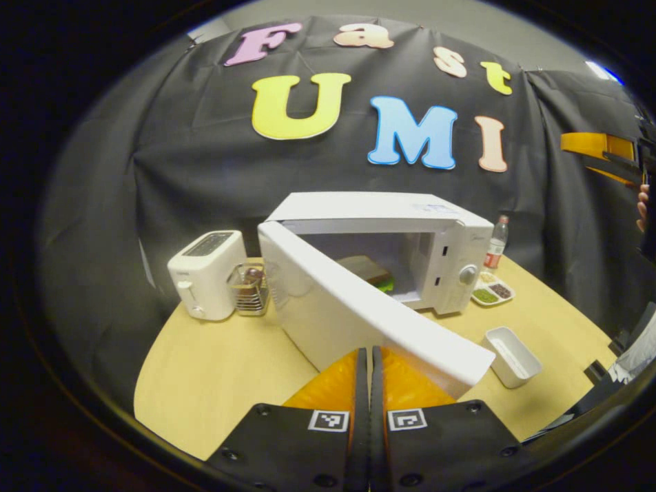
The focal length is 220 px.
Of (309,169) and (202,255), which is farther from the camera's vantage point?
(309,169)

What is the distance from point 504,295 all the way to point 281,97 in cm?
102.7

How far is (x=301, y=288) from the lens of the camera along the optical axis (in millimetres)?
241

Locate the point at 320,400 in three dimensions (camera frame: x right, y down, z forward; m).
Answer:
(-0.007, 0.082, 0.080)

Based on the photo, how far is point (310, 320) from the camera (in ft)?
0.829

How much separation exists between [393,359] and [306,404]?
0.064 m

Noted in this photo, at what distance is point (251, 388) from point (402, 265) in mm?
505

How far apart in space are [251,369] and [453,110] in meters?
1.133

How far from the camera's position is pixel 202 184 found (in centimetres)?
65.5

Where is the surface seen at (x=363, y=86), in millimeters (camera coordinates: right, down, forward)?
(92, -658, 590)

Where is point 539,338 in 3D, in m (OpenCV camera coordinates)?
(0.513, 0.268, 0.305)

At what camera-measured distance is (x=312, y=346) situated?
0.949ft

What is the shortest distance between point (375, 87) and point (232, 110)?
51.7cm

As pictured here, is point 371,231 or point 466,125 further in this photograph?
point 466,125

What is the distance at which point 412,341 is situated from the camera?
11.7 centimetres

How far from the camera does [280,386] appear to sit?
0.311 meters

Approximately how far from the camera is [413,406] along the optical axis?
67 mm

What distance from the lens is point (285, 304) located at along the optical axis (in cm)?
33.1

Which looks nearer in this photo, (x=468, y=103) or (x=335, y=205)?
(x=335, y=205)

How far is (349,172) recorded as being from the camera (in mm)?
708

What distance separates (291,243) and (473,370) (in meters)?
0.243
